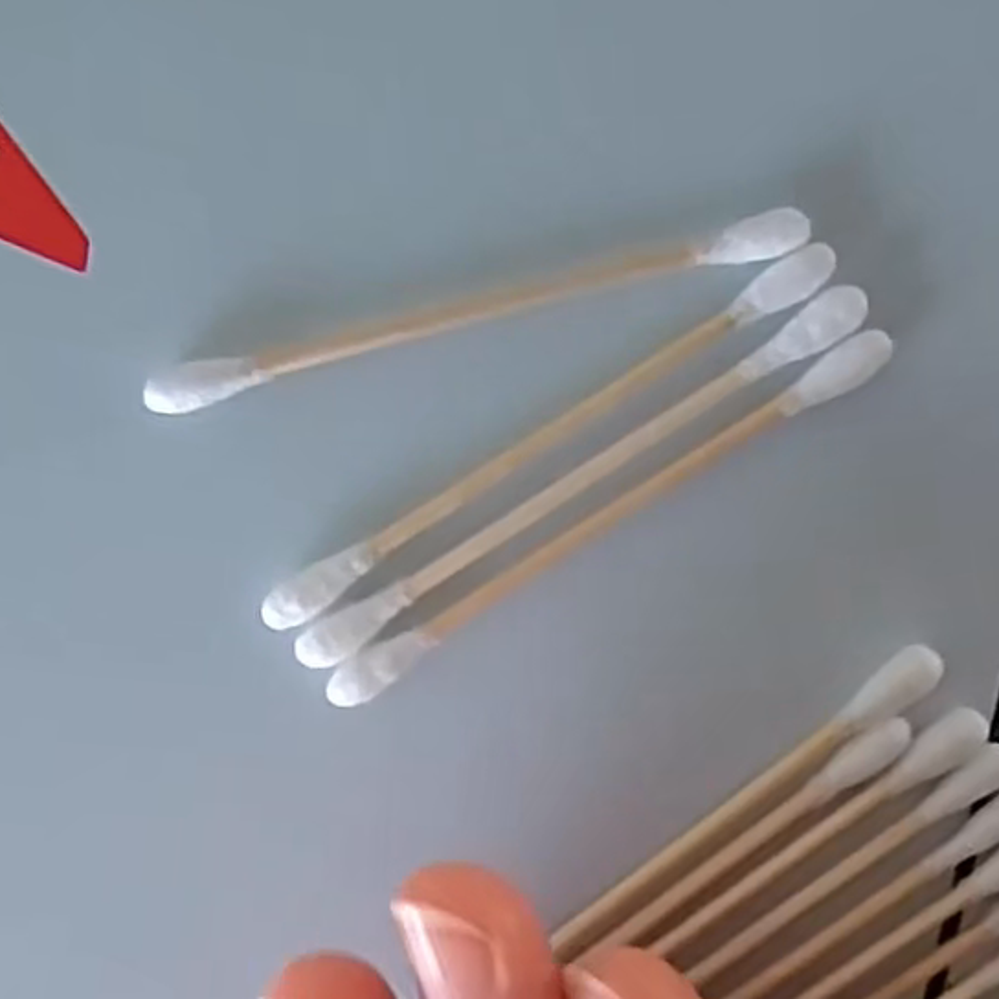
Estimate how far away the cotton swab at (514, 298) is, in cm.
12.5
